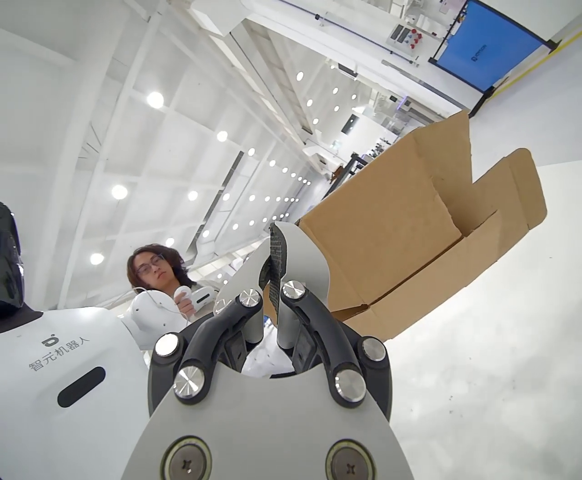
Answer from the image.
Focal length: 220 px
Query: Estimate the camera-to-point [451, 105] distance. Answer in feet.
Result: 9.2
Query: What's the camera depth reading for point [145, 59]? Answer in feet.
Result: 9.3
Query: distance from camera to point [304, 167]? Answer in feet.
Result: 20.9
